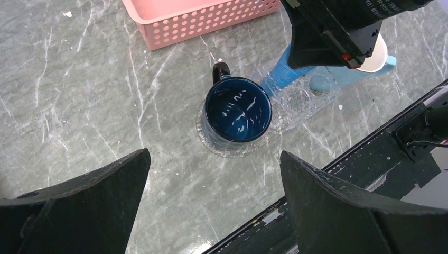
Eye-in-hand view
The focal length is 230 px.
Question: Along the viewing direction, how far away is the dark blue mug, in centimeters? Just the number.
Answer: 36.3

Question: how far forward along the gripper's pointing direction is the pink basket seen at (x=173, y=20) relative to the finger tips
Report lengths in centimeters. Just the number.
Answer: 24.2

Question: On which side, left or right, of the fingers is the dark blue mug?
Answer: right

Question: Figure out whether the pink basket lies left or right of the hand.
Answer: left

